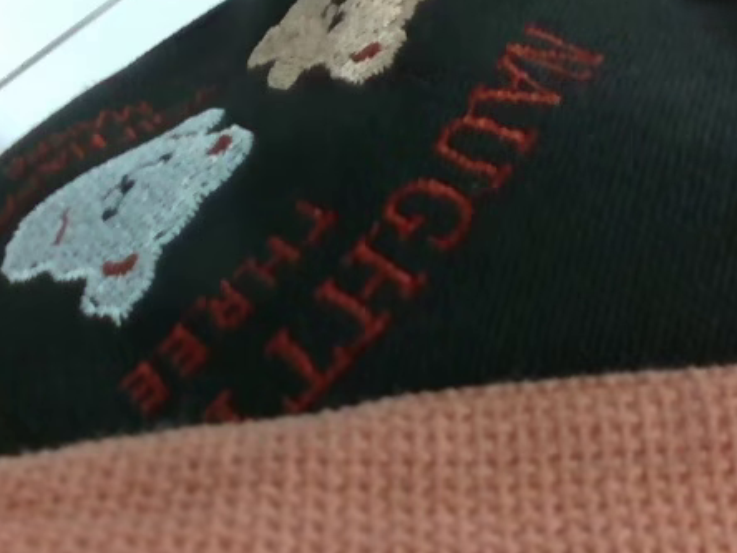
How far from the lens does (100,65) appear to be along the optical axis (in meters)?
0.70

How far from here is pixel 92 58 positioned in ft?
2.31

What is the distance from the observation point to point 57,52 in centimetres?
69.9

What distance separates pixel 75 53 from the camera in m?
0.70
